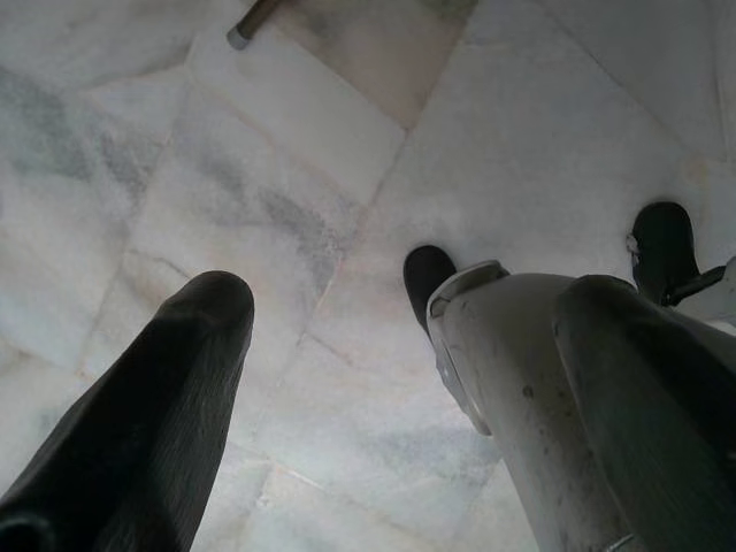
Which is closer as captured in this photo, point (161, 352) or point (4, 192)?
point (161, 352)

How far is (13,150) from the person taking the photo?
2.124 ft

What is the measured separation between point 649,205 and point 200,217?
1.862ft

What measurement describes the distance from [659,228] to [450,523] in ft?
1.541

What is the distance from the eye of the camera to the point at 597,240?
1.922 feet

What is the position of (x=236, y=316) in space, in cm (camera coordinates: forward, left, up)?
(8.9, 2.6, -0.8)

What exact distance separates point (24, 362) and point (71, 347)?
0.074 metres

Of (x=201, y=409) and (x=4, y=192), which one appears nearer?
(x=201, y=409)

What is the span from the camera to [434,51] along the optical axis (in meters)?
0.587

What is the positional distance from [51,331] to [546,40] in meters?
0.757

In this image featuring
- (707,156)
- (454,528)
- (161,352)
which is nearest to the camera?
(161,352)

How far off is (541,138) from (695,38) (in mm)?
217

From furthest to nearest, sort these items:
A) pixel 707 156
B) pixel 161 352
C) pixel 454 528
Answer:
1. pixel 454 528
2. pixel 707 156
3. pixel 161 352

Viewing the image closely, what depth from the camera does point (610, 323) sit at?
8.3 cm

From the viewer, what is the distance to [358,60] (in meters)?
0.594

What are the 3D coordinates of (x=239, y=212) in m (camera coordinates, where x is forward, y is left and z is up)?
(0.604, 0.171, 0.081)

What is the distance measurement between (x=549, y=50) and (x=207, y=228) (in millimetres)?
486

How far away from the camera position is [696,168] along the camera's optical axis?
1.887ft

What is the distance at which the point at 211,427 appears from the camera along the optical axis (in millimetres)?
76

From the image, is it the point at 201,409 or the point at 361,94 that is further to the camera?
the point at 361,94

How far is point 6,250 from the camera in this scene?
0.632 m

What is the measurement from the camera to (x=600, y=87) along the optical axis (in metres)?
0.580

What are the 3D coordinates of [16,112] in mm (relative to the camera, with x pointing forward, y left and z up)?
(640, 488, 223)
